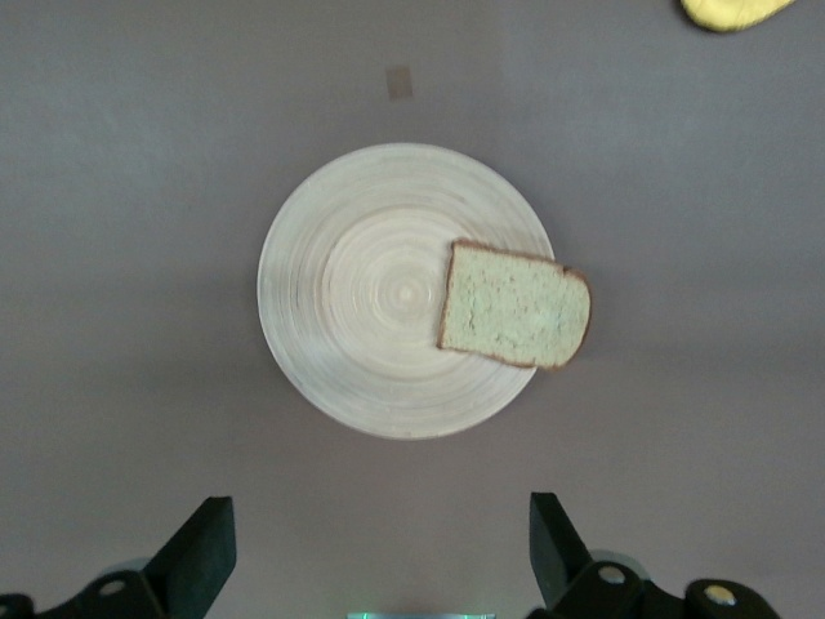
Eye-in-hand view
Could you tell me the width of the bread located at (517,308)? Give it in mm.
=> 140 millimetres
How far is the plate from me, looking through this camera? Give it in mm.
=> 525 millimetres
